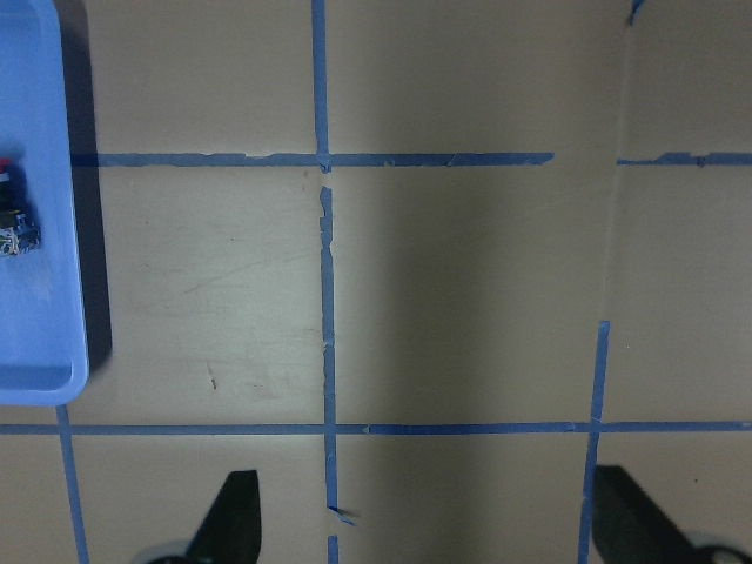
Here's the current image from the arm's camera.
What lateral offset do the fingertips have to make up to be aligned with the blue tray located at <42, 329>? 30.2 centimeters to the left
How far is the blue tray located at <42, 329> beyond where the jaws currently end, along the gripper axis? Approx. 30.7 centimeters
